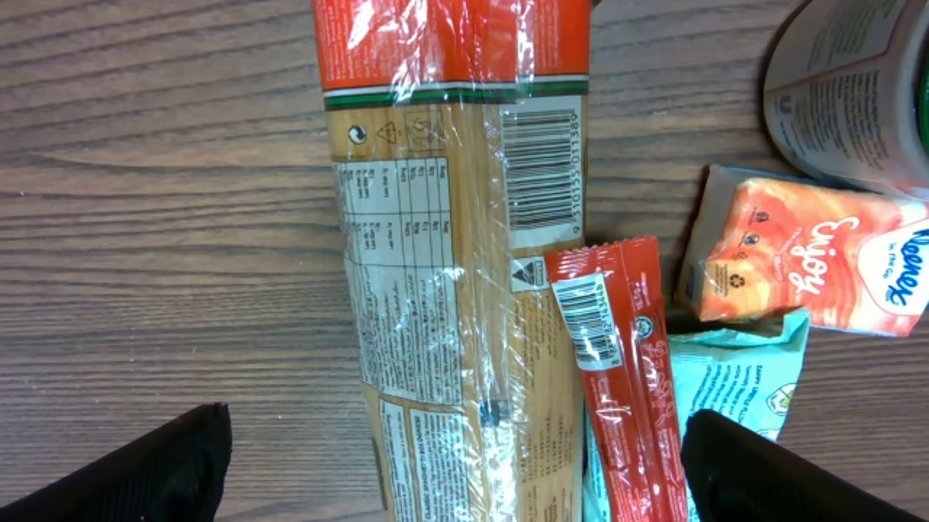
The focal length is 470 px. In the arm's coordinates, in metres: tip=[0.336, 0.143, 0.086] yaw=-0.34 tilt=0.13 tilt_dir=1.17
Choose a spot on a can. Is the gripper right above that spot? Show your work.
Can: pixel (857, 87)
Going straight down, the gripper lands at: (459, 316)
Error right in the image ≈ 0.100 m
Error up in the image ≈ 0.067 m
Image right, in the arm's axes = (cos(yaw), sin(yaw)) = (cos(-0.34), sin(-0.34)) = (0.943, -0.333)
Image up, in the arm's axes = (-sin(yaw), cos(yaw)) = (0.333, 0.943)
Move = error right × image right + error up × image up = 0.100 × (0.943, -0.333) + 0.067 × (0.333, 0.943) = (0.117, 0.030) m
Target = tip + move = (0.336, 0.143) + (0.117, 0.030) = (0.453, 0.173) m
Distance to move = √(0.117² + 0.030²) = 0.121 m
Lined up (within 0.02 m)? 0.121 ≥ 0.02, so no
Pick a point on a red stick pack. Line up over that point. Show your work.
Red stick pack: pixel (617, 379)
Going straight down, the gripper lands at: (459, 316)
Error right in the image ≈ 0.051 m
Error up in the image ≈ -0.022 m
Image right, in the arm's axes = (cos(yaw), sin(yaw)) = (cos(-0.34), sin(-0.34)) = (0.943, -0.333)
Image up, in the arm's axes = (-sin(yaw), cos(yaw)) = (0.333, 0.943)
Move = error right × image right + error up × image up = 0.051 × (0.943, -0.333) + (-0.022) × (0.333, 0.943) = (0.041, -0.038) m
Target = tip + move = (0.336, 0.143) + (0.041, -0.038) = (0.377, 0.105) m
Distance to move = √(0.041² + (-0.038)²) = 0.056 m
Lined up before the move (within 0.02 m)? 0.056 ≥ 0.02, so no
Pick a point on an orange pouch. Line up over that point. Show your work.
Orange pouch: pixel (813, 268)
Going straight down, the gripper lands at: (459, 316)
Error right in the image ≈ 0.116 m
Error up in the image ≈ 0.013 m
Image right, in the arm's axes = (cos(yaw), sin(yaw)) = (cos(-0.34), sin(-0.34)) = (0.943, -0.333)
Image up, in the arm's axes = (-sin(yaw), cos(yaw)) = (0.333, 0.943)
Move = error right × image right + error up × image up = 0.116 × (0.943, -0.333) + 0.013 × (0.333, 0.943) = (0.114, -0.026) m
Target = tip + move = (0.336, 0.143) + (0.114, -0.026) = (0.450, 0.117) m
Distance to move = √(0.114² + (-0.026)²) = 0.117 m
Lined up before the move (within 0.02 m)? 0.117 ≥ 0.02, so no
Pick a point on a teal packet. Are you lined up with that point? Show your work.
Teal packet: pixel (726, 392)
Going straight down, the gripper lands at: (459, 316)
Error right in the image ≈ 0.091 m
Error up in the image ≈ -0.029 m
Image right, in the arm's axes = (cos(yaw), sin(yaw)) = (cos(-0.34), sin(-0.34)) = (0.943, -0.333)
Image up, in the arm's axes = (-sin(yaw), cos(yaw)) = (0.333, 0.943)
Move = error right × image right + error up × image up = 0.091 × (0.943, -0.333) + (-0.029) × (0.333, 0.943) = (0.076, -0.058) m
Target = tip + move = (0.336, 0.143) + (0.076, -0.058) = (0.412, 0.085) m
Distance to move = √(0.076² + (-0.058)²) = 0.096 m
Lined up (within 0.02 m)? 0.096 ≥ 0.02, so no
